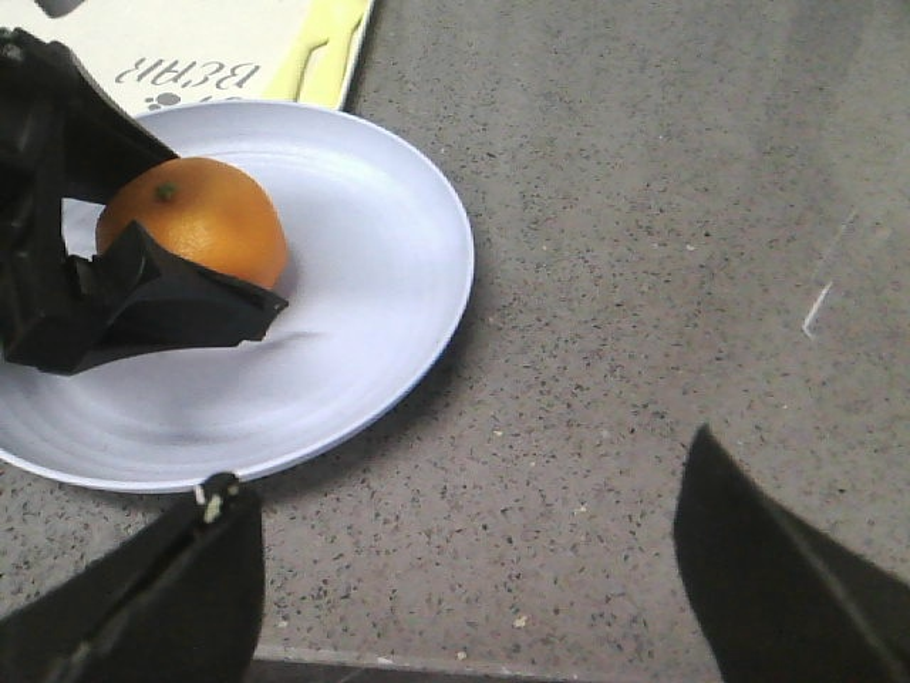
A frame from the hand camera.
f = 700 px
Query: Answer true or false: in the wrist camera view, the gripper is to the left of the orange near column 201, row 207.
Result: False
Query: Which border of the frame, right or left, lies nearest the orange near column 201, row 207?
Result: Left
